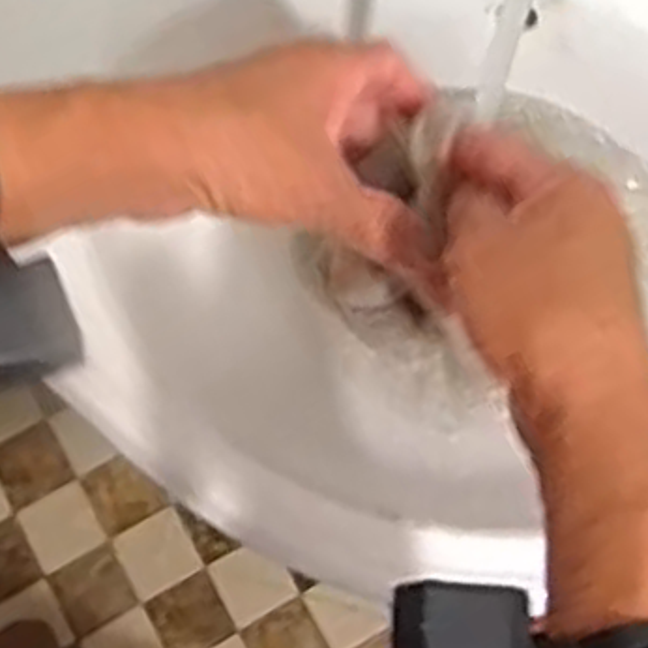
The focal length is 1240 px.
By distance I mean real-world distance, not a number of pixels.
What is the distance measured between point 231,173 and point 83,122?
54 millimetres

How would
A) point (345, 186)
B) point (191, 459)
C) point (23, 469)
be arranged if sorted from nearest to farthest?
1. point (345, 186)
2. point (191, 459)
3. point (23, 469)

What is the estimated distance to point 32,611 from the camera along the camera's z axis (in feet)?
4.224

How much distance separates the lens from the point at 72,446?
4.335ft

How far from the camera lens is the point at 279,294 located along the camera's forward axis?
0.685 meters

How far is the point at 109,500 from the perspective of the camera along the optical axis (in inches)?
51.46

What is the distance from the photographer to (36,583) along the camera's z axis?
129.3 cm

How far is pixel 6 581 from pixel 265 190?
0.977 m

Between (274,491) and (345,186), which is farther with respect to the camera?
(274,491)

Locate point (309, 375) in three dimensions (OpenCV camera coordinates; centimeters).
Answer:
(-0.7, 2.7, 67.1)

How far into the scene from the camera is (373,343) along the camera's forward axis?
0.686 m

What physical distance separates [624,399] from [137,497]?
3.312 ft

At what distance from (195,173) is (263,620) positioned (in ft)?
3.103

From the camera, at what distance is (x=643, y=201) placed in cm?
71.2

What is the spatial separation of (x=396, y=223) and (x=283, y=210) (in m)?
0.048

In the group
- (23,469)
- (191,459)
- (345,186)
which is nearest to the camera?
(345,186)

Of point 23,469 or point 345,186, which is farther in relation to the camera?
point 23,469

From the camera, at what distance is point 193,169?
1.340 ft

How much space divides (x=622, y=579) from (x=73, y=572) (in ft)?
3.410

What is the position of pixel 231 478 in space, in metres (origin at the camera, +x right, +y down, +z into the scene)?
(-0.041, 0.068, 0.557)

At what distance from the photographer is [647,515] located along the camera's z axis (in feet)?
1.093

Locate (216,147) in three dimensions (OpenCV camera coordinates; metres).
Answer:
(-0.036, -0.059, 0.407)

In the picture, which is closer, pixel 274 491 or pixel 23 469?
pixel 274 491
